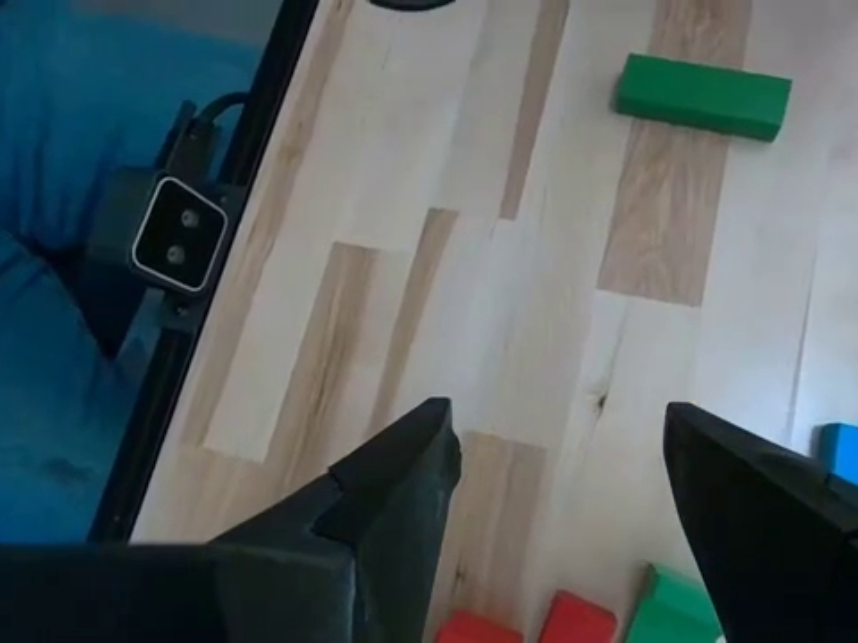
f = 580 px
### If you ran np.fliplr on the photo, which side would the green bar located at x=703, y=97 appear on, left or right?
left

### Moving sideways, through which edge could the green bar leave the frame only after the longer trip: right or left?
left

